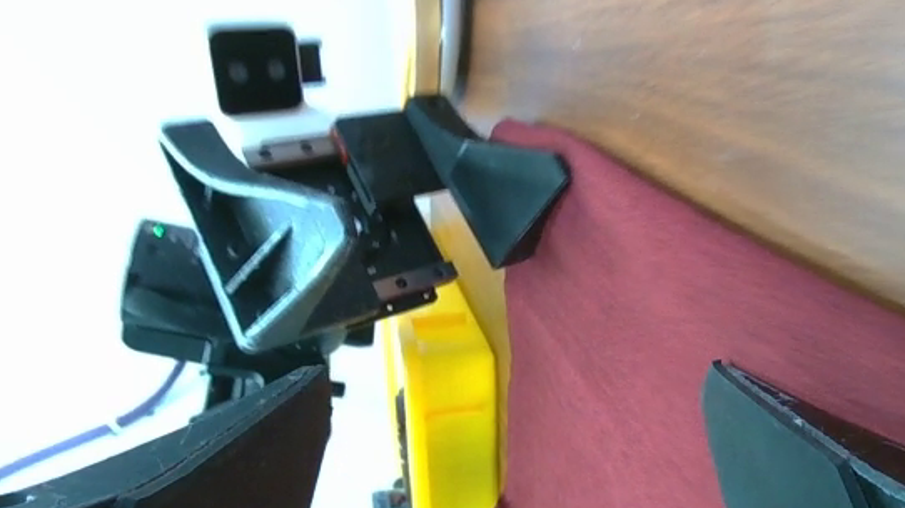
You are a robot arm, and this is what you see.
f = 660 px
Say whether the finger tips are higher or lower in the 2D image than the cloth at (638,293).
The finger tips are lower in the 2D image.
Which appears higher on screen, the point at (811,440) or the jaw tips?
The jaw tips are higher in the frame.
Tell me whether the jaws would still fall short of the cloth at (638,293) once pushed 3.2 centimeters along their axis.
yes
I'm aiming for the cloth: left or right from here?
Right, as far as I can tell.
